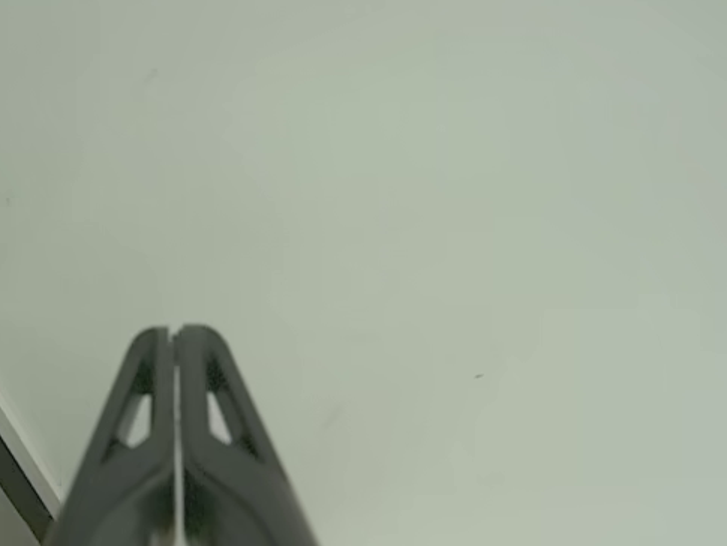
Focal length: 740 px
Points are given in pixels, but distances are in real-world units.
The Euclidean distance from pixel (417,80) to pixel (338,357) measures 303 mm.
From the viewpoint, pixel (681,245) is farther than pixel (417,80) by approximately 123 mm.
The distance between the camera and pixel (162,147) comes out to 650 mm.
The depth of pixel (338,357) is 803 mm.
Relative to the camera, pixel (711,507) sits at a depth of 982 mm.
Measured from the camera, pixel (502,329) is 807 mm away.
The camera sees pixel (619,375) at a depth of 856 mm.
